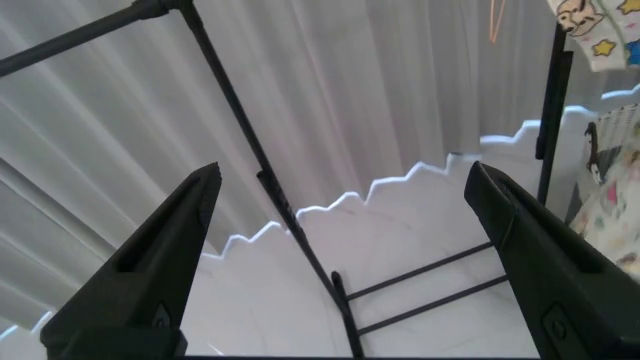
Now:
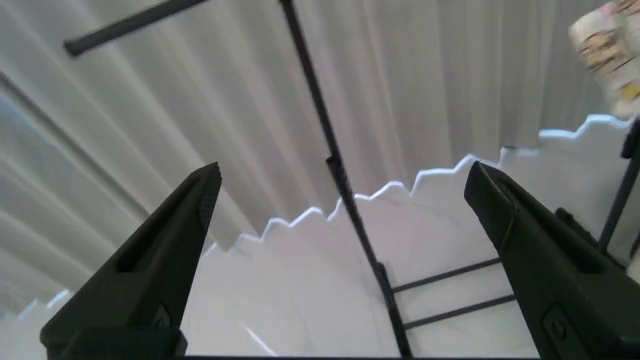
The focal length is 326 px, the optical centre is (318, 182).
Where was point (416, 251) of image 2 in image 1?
[370, 258]
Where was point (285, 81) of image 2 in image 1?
hidden
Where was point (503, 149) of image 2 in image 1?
[450, 155]
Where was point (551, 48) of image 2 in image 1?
[481, 60]
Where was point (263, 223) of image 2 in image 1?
[223, 241]
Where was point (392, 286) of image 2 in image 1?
[347, 294]
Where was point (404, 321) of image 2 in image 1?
[358, 327]
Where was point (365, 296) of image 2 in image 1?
[322, 306]
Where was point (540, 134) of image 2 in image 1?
[481, 140]
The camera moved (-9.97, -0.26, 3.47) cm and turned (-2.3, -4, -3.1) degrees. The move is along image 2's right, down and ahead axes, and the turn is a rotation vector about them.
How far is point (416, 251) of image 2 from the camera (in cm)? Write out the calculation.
In image 1: (370, 258)
Lens distortion: small
Corrected for the turn = (370, 258) rotated by (2.3, 4, 3.1) degrees = (389, 249)
Disparity in x = 389 - 416 = -27 px
Pixels from centre = 389 - 318 = 71 px
Depth = (focal length * move right - pixels from centre * move ahead) / disparity = (326 * (-9.97) - 71 * 3.47) / (-27) = (-3250.22 - 246.37) / (-27) = -3496.59 / (-27) = 129.5 cm
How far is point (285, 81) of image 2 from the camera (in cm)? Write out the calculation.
In image 1: hidden, so can't triangulate
Depth by eye: about 118.1 cm
